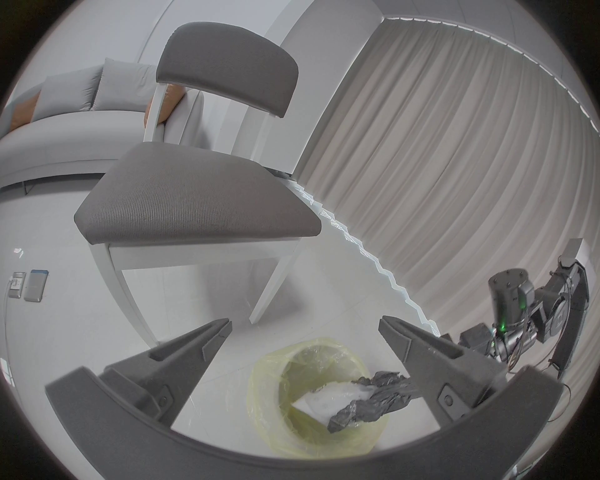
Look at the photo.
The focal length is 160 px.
When you look at this photo, can you tell me which of the two, the spot at pixel (273, 337) or the spot at pixel (423, 282), is positioned farther away from the camera that took it?
=> The spot at pixel (423, 282).
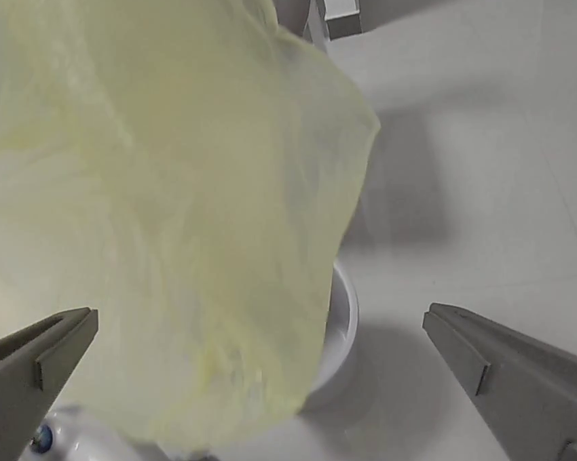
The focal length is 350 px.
When you look at this photo, can you tell me which of the two, the spot at pixel (396, 367) or the spot at pixel (385, 247), is positioned farther away from the camera that took it?
=> The spot at pixel (385, 247).
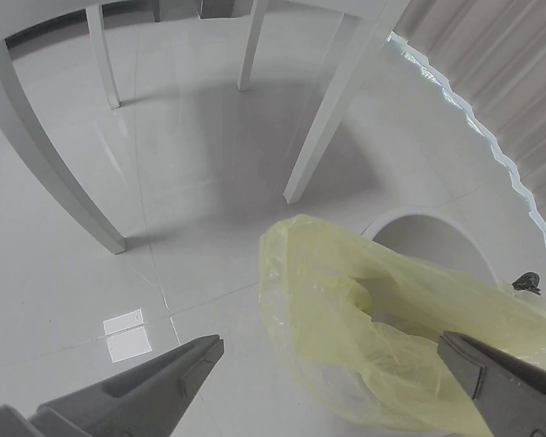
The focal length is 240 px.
When you look at this photo, can you tell me which of the two, the spot at pixel (482, 122) or the spot at pixel (189, 137), is positioned farther away from the camera that took it?
=> The spot at pixel (482, 122).
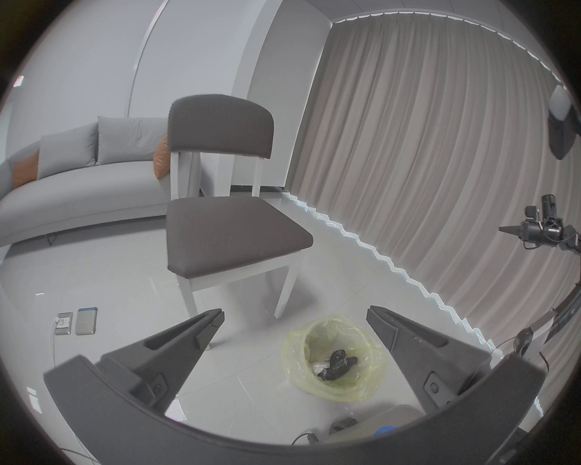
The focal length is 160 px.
When you look at this photo, can you tell me which of the two, the spot at pixel (211, 156) or the spot at pixel (262, 183), is positioned farther away from the camera that took it?
=> The spot at pixel (262, 183).
